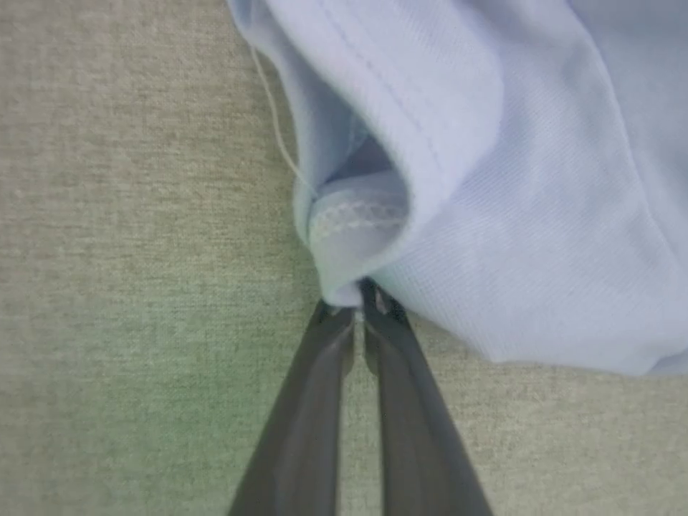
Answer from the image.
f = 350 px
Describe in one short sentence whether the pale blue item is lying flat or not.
It is not lying flat; part of it is folded over and bunched up.
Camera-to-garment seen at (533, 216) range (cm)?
The garment seen at (533, 216) sits about 8.9 cm away.
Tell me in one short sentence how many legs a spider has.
A spider has eight legs.
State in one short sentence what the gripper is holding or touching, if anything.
The gripper is pinching the edge of a pale blue cloth item.
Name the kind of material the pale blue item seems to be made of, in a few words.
Woven or knit fabric
